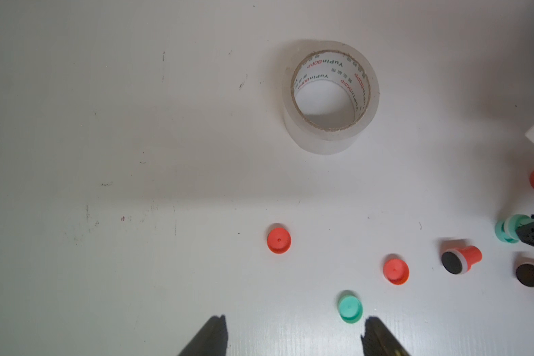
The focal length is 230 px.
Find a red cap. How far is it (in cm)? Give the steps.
Pixel: (279, 240)
Endpoints: (279, 227), (279, 253)
Span in pixels = 253 − 227 = 26 px
Physical span ≈ 2.7 cm
Distance = focal length × physical span / span in pixels = 230 × 2.7 / 26 = 23.9 cm
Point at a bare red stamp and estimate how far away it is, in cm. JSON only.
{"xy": [460, 260], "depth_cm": 23.6}
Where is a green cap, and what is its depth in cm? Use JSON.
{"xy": [350, 307], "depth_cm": 24.8}
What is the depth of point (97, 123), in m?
0.258
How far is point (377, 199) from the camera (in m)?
0.263
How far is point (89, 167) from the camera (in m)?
0.253
